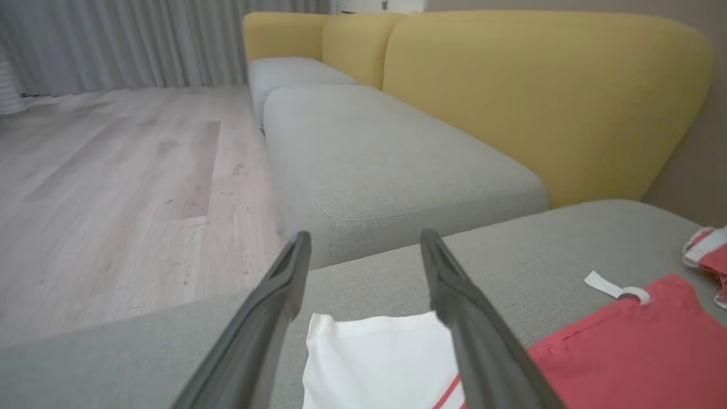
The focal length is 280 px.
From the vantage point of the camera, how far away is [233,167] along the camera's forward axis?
1334 millimetres

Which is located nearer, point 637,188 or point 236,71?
point 637,188

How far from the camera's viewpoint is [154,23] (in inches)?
97.82

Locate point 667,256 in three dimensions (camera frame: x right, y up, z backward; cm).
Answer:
(41.3, -5.4, -35.5)

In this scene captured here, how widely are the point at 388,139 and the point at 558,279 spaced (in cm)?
49.1

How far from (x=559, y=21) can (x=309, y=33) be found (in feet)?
6.826

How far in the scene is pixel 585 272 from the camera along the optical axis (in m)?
0.320

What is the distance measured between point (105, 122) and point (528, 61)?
8.055ft

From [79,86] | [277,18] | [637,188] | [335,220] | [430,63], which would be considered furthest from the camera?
[79,86]

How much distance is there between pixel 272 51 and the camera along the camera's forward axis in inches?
87.29

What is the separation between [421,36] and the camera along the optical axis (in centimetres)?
108.3

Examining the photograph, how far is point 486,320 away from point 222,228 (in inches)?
40.69

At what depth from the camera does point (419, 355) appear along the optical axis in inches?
8.93

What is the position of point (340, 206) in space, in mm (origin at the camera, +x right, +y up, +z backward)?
(-40, 18, -492)

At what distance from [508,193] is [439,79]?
62.6 centimetres

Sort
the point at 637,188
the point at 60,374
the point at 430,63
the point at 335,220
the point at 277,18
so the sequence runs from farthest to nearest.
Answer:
the point at 277,18 > the point at 430,63 > the point at 637,188 > the point at 335,220 > the point at 60,374

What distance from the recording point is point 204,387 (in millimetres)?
55

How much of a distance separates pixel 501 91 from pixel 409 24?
26.83 inches

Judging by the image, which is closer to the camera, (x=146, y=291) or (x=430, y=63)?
(x=146, y=291)

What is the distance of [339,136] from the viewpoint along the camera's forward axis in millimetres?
715

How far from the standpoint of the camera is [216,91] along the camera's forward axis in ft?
8.693

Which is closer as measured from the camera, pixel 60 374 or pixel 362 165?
pixel 60 374

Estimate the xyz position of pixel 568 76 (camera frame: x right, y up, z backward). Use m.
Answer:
(0.456, 0.310, -0.596)
